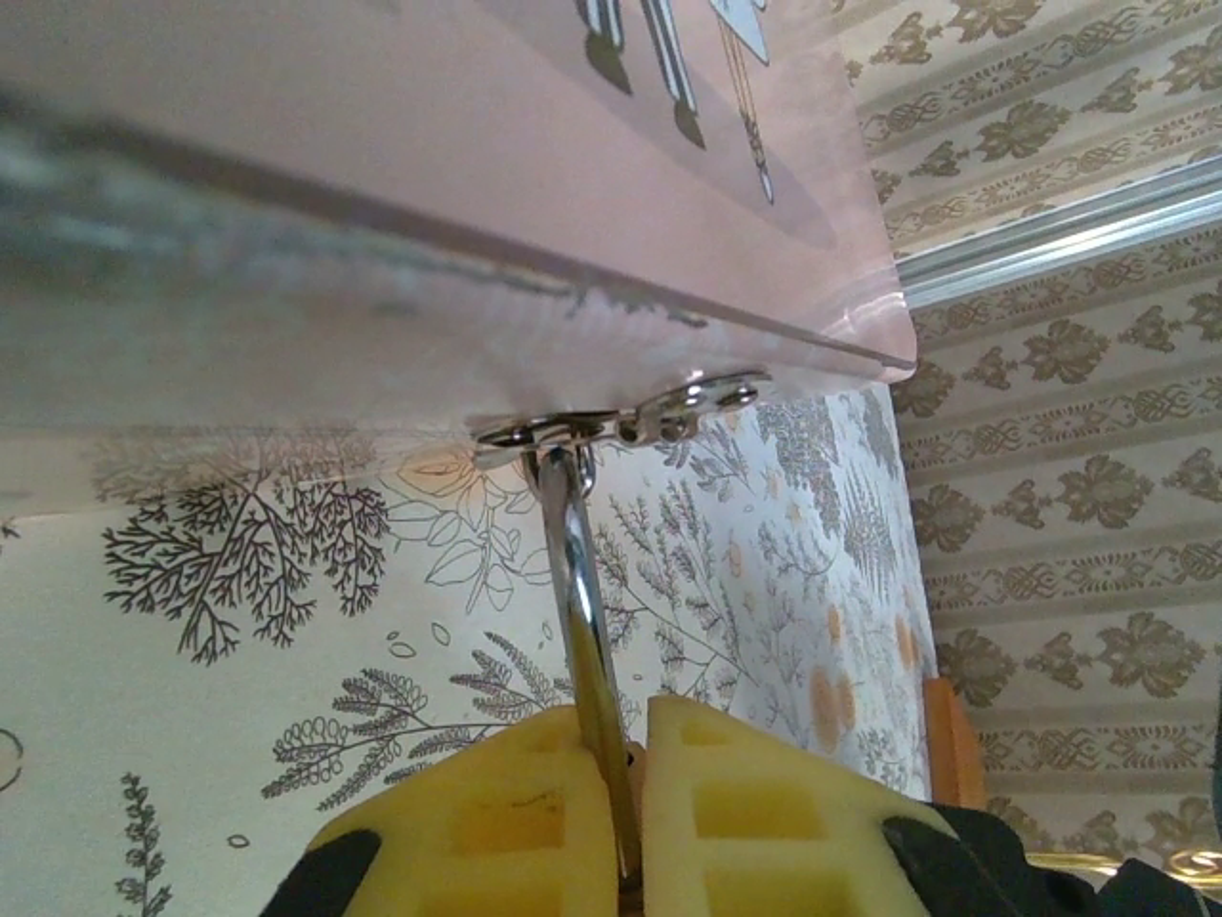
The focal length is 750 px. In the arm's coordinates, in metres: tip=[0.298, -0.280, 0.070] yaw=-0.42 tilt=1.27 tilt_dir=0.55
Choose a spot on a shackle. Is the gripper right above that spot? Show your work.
Shackle: pixel (579, 591)
Going straight down, the gripper lands at: (333, 752)
Gap right in the image ≈ -0.026 m (measured in the arm's xy plane; from this camera angle, the point appears right of the landing spot)
Gap up in the image ≈ 0.010 m
Image right, in the arm's axes = (cos(yaw), sin(yaw)) = (cos(-0.42), sin(-0.42)) = (0.913, -0.408)
Image up, in the arm's axes = (-sin(yaw), cos(yaw)) = (0.408, 0.913)
Move = gap right · image right + gap up · image up = -0.026 · (0.913, -0.408) + 0.010 · (0.408, 0.913) = (-0.020, 0.020) m
New position = tip + move = (0.298, -0.280) + (-0.020, 0.020) = (0.278, -0.260) m
Distance to move = √((-0.020)² + 0.020²) = 0.028 m
Lined up (within 0.02 m)? 0.028 ≥ 0.02, so no
